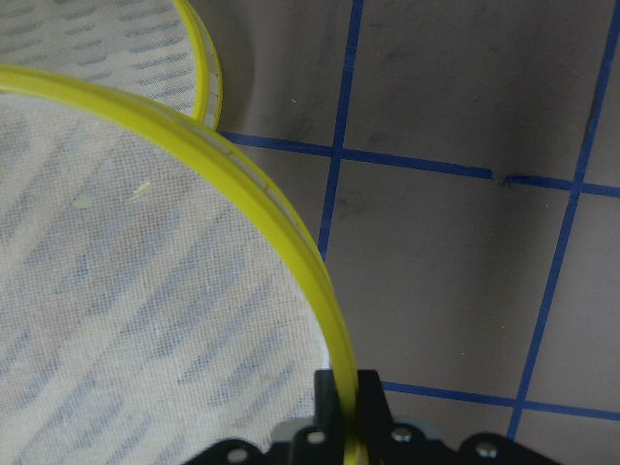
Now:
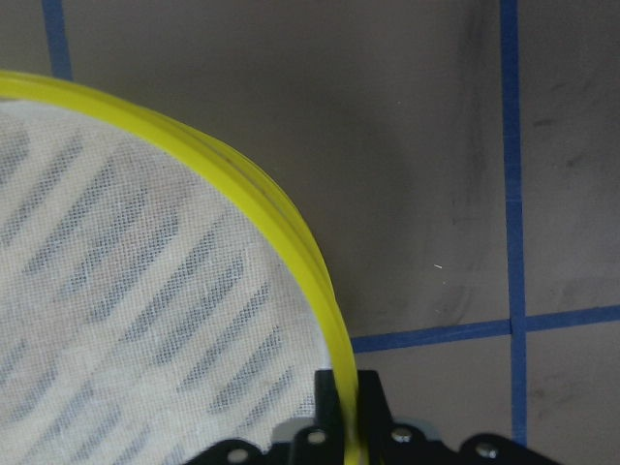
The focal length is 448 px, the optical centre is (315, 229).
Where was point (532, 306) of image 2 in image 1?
[347, 142]
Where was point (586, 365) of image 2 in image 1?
[376, 192]
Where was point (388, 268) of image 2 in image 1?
[263, 94]
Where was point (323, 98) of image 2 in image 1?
out of view
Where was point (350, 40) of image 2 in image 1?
out of view
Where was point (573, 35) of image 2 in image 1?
out of view
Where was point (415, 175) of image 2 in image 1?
[289, 39]
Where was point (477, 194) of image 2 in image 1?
[326, 60]
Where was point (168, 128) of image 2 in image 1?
moved
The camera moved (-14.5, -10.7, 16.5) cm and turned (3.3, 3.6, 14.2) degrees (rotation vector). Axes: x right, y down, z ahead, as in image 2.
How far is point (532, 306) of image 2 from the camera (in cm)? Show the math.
Match in image 1: (347, 142)
Lens distortion: small
Corrected for the turn = (347, 142) rotated by (-3.3, -3.6, -14.2) degrees = (300, 167)
Disparity in x = 300 − 532 = -232 px
Pixels from centre = 300 − 315 = -15 px
Depth = (focal length × move right − pixels from centre × move ahead) / disparity = (448 × (-14.5) − (-15) × 16.5) / (-232) = (-6496 − (-247.5)) / (-232) = -6248.5 / (-232) = 26.9 cm
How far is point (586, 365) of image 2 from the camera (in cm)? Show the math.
Match in image 1: (376, 192)
Lens distortion: small
Corrected for the turn = (376, 192) rotated by (-3.3, -3.6, -14.2) degrees = (340, 208)
Disparity in x = 340 − 586 = -246 px
Pixels from centre = 340 − 315 = 25 px
Depth = (focal length × move right − pixels from centre × move ahead) / disparity = (448 × (-14.5) − 25 × 16.5) / (-246) = (-6496 − 412.5) / (-246) = -6908.5 / (-246) = 28.1 cm
